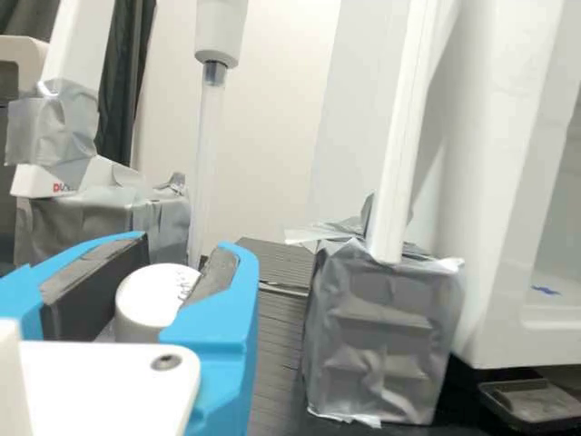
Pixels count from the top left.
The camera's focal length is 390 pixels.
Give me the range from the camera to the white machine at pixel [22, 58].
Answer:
Depth: 299 millimeters.
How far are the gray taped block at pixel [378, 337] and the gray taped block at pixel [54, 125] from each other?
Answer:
It comes to 279 millimeters.
